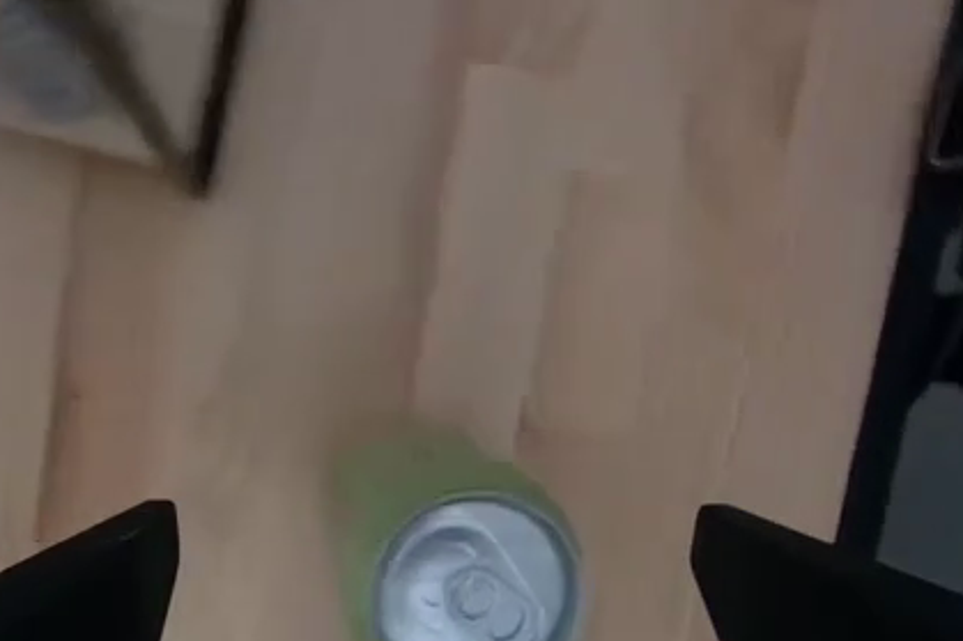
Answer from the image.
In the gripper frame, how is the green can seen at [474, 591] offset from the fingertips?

Right by 0.5 in, down by 1.9 in, forward by 2.3 in.

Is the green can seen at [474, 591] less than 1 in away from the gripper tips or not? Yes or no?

No.

